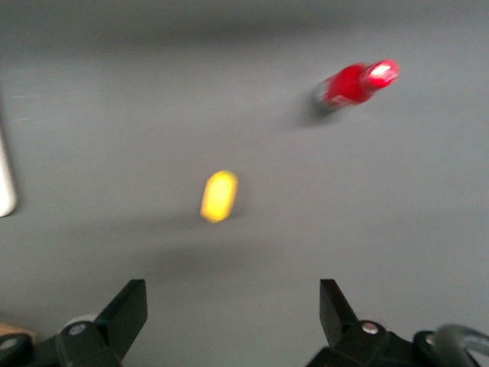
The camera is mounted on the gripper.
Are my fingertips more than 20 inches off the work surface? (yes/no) No.
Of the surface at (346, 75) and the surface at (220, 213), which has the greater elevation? The surface at (346, 75) is higher.
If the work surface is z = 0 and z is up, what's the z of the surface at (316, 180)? It's 0.0 inches up.
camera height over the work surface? The camera is at 19.6 inches.
